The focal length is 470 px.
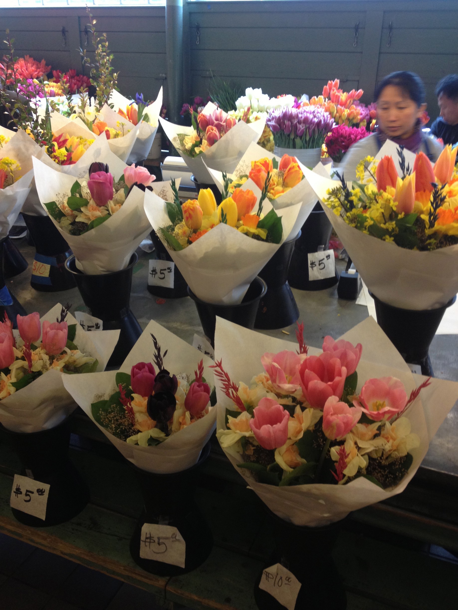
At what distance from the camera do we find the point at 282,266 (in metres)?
1.37

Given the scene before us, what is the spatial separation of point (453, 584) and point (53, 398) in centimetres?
95

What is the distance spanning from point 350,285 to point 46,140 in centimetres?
120

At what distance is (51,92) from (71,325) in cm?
241

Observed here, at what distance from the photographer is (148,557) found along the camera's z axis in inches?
40.3

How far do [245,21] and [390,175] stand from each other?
4.67 meters

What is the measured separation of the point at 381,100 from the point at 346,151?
0.23 m

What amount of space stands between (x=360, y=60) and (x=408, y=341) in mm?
4256

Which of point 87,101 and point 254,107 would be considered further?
point 87,101

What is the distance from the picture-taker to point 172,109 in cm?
523

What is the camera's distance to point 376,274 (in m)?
1.01

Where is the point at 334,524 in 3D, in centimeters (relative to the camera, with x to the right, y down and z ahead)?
(17, 36, 77)

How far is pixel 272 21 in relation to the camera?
4.75 m

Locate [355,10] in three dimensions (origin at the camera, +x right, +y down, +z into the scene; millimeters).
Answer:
(1165, -2715, 4309)

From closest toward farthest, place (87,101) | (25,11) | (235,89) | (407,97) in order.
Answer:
1. (407,97)
2. (87,101)
3. (235,89)
4. (25,11)

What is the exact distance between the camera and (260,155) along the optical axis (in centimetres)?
147

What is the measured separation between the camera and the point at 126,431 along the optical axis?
2.76 feet

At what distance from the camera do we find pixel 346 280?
1569 millimetres

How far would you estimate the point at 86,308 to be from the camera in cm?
159

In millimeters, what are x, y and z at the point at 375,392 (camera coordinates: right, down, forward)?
(217, 130, 694)

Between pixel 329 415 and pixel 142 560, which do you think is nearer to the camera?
pixel 329 415

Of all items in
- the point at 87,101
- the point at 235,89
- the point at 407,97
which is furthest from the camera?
the point at 235,89

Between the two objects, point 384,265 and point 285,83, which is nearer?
point 384,265
